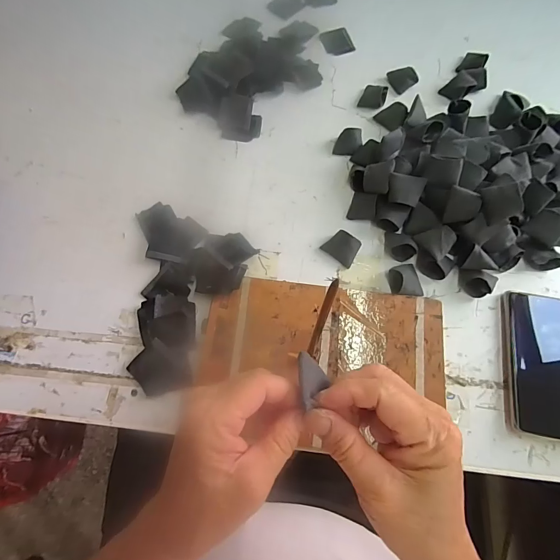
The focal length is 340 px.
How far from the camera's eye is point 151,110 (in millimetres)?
524

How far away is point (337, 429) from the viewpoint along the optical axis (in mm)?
188

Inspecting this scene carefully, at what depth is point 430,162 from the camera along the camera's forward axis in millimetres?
411

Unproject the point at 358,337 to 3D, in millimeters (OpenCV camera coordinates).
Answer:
(91, 67, 388)

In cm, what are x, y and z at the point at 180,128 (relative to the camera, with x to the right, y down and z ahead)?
(-15.0, -23.0, 50.9)

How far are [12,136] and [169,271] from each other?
335 millimetres

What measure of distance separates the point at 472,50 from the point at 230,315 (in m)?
0.60

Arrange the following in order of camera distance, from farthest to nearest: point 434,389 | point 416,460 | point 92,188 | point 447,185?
point 92,188 > point 447,185 > point 434,389 > point 416,460

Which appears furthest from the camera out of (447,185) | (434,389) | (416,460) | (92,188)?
(92,188)

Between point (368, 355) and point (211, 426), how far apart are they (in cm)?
25.1

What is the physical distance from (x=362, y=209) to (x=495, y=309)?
20.6cm

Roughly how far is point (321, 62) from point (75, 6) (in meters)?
0.48

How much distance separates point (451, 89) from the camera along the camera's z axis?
0.52 m

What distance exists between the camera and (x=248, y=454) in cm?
18.2

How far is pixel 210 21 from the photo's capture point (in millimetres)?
597

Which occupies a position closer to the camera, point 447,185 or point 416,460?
point 416,460

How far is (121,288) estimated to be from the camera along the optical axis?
0.41m

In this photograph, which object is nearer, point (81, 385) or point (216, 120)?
point (81, 385)

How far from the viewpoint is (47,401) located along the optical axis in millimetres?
376

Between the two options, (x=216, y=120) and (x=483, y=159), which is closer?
(x=483, y=159)

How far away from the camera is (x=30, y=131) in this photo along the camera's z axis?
1.646ft

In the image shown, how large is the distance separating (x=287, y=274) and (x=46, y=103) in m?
0.47

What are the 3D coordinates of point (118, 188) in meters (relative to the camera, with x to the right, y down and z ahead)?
(-0.227, -0.128, 0.472)
